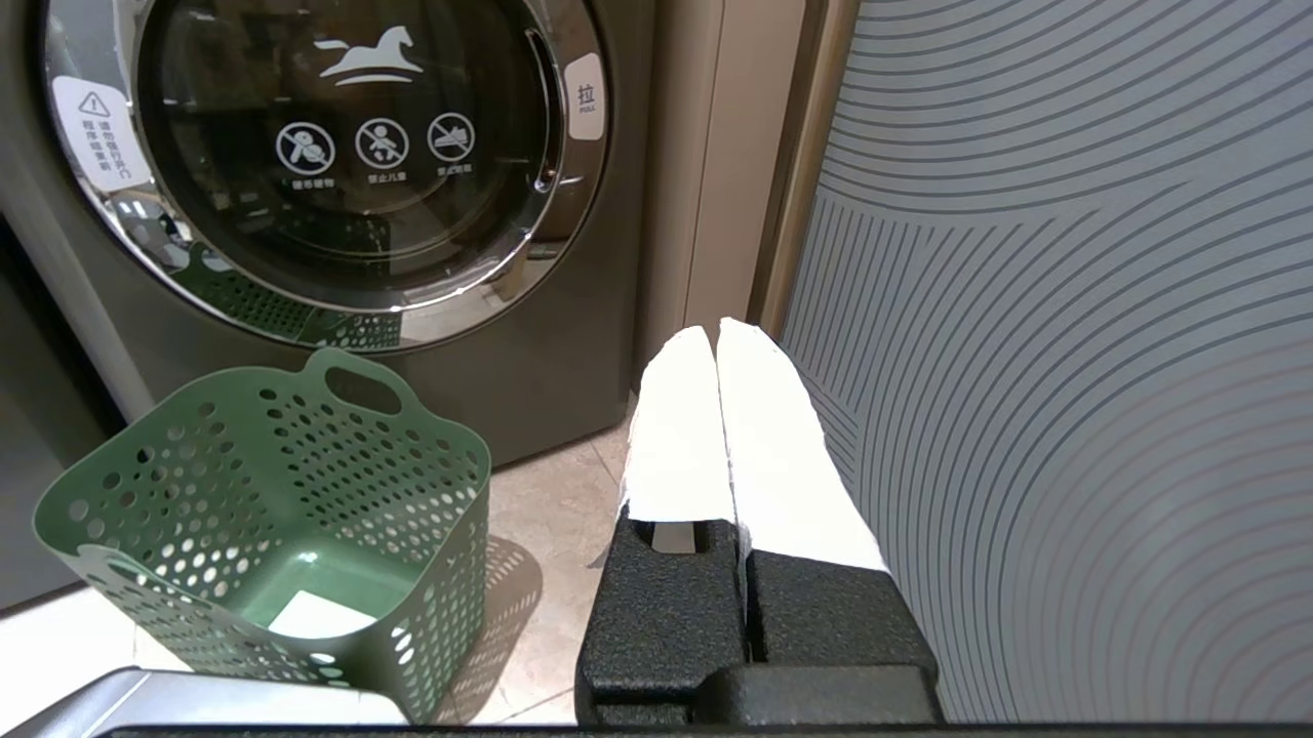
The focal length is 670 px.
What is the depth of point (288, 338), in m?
0.788
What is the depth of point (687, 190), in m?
0.939
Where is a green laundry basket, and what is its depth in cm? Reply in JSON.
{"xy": [277, 513], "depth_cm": 90.2}
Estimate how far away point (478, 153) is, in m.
0.780
